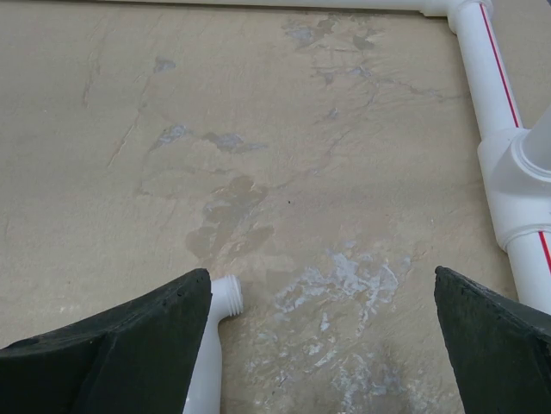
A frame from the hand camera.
Operator: Which way should I jog the tool to line it up with the white threaded fitting at [213, 336], left or right?
Robot: left
Operator: From the camera, how far is the white threaded fitting at [213, 336] (inches)?
Robot: approx. 6.6 inches
